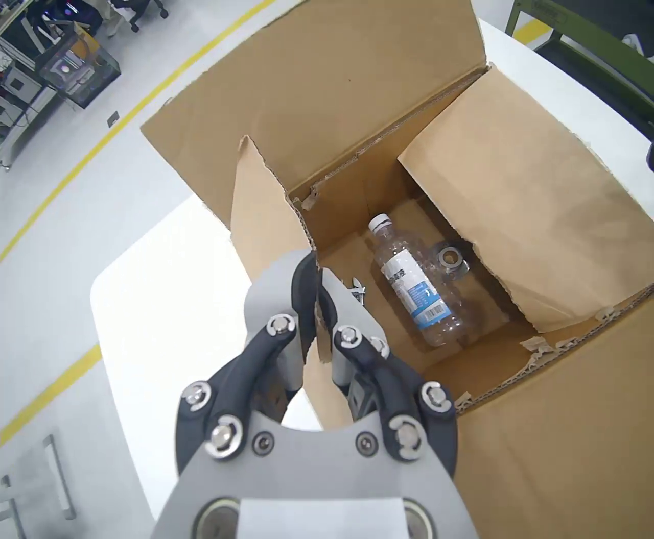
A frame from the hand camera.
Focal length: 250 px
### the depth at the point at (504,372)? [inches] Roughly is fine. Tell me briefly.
7 in or so.

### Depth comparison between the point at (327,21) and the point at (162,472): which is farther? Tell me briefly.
The point at (162,472) is further.

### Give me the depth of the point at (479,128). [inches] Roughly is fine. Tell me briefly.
About 9 in from the camera.

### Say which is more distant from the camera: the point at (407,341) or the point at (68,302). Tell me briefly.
Looks like the point at (68,302).

